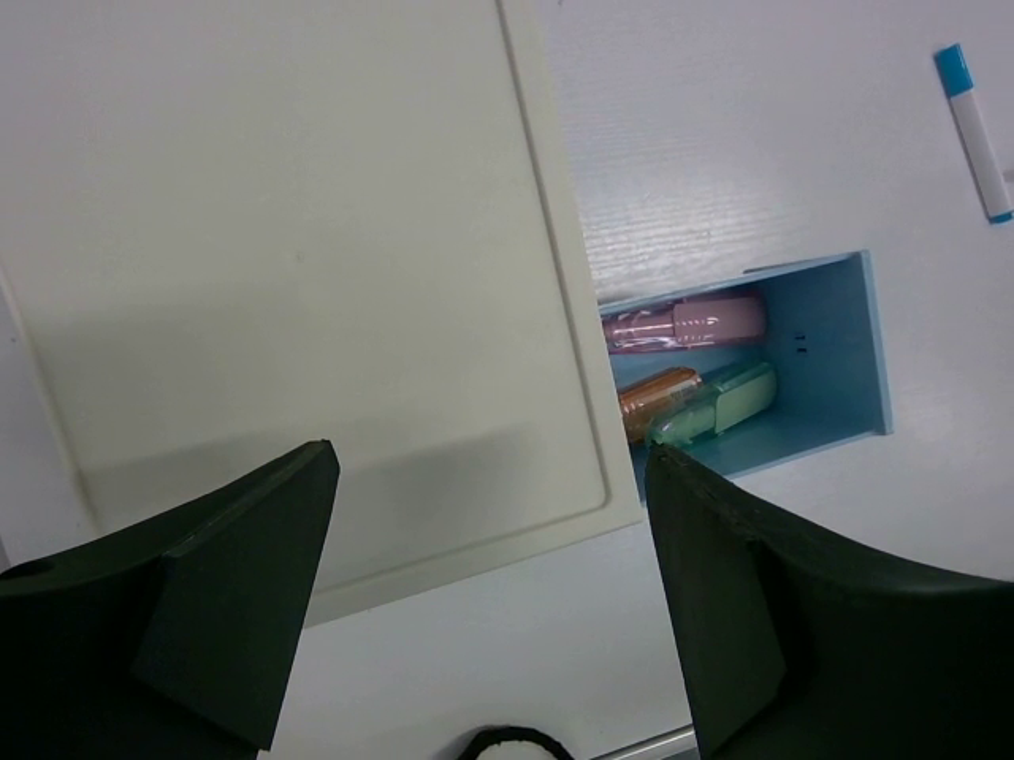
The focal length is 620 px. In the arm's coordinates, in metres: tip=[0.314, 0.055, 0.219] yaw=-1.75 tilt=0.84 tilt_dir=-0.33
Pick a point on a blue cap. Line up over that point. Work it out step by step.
Blue cap: pixel (953, 67)
Going straight down, the gripper lands at: (463, 429)
Offset right in the image ≈ 0.335 m
Offset up in the image ≈ 0.211 m
Image right, in the arm's axes = (cos(yaw), sin(yaw)) = (cos(-1.75), sin(-1.75)) = (-0.178, -0.984)
Image up, in the arm's axes = (-sin(yaw), cos(yaw)) = (0.984, -0.178)
Move = offset right × image right + offset up × image up = 0.335 × (-0.178, -0.984) + 0.211 × (0.984, -0.178) = (0.148, -0.367) m
New position = tip + move = (0.314, 0.055) + (0.148, -0.367) = (0.462, -0.312) m
Length of the move = √(0.148² + (-0.367)²) = 0.396 m
Lined up to begin with (within 0.02 m)? 0.396 ≥ 0.02, so no
